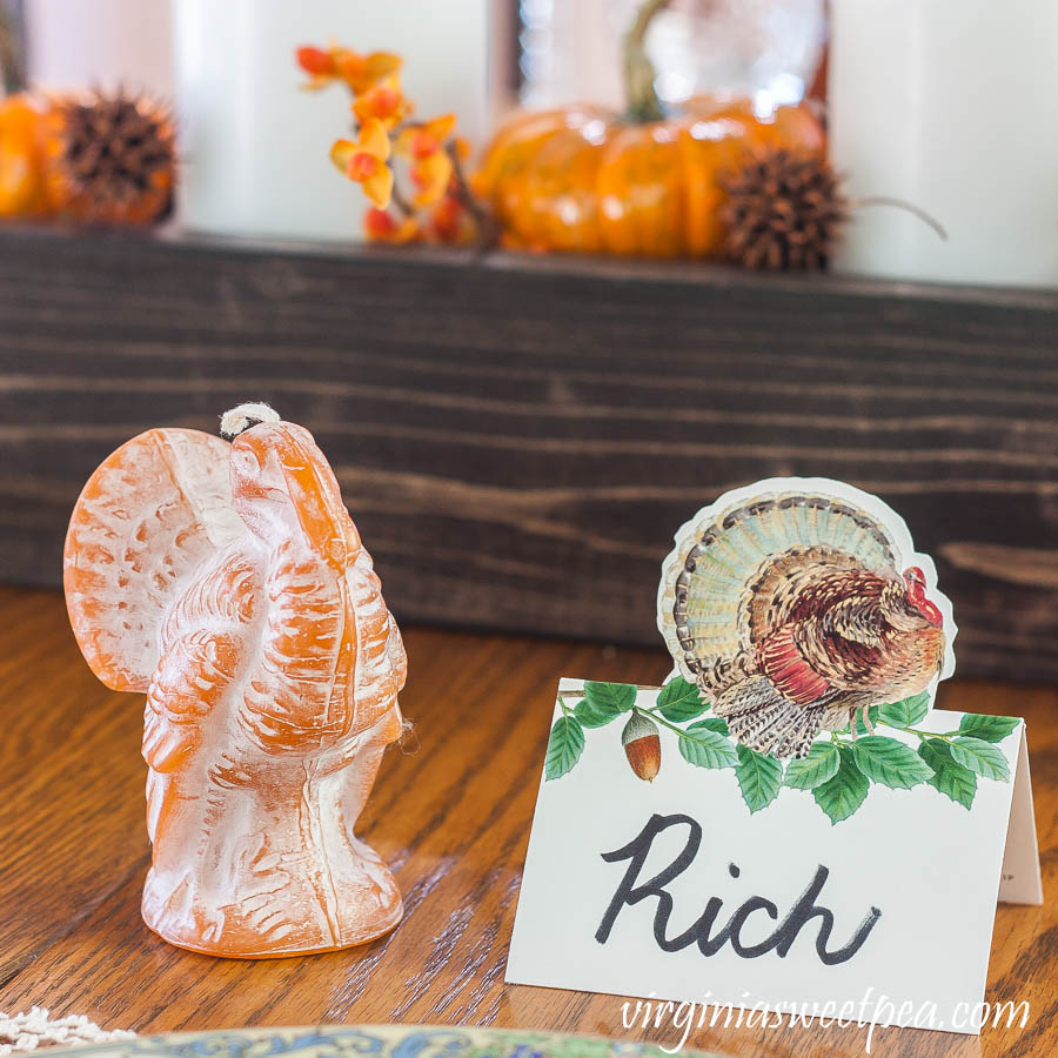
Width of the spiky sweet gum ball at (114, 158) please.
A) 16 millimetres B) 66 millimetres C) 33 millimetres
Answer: C
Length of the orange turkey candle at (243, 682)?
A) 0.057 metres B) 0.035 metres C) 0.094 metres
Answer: C
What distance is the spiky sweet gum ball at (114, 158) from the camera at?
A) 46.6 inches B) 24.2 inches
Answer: B
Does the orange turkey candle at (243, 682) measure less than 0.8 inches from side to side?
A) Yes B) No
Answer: B
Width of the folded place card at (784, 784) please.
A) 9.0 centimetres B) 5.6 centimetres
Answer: A
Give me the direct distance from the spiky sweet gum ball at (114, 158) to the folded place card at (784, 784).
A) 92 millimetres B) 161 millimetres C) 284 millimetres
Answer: C
